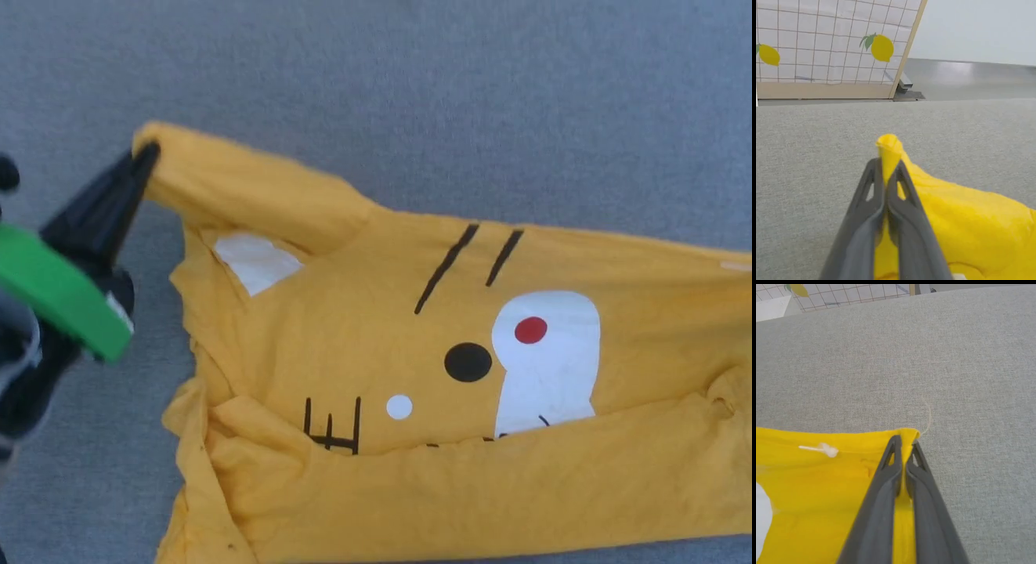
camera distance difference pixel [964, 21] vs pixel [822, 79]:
0.274 meters
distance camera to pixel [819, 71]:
0.819 meters
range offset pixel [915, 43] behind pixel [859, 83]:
0.186 meters
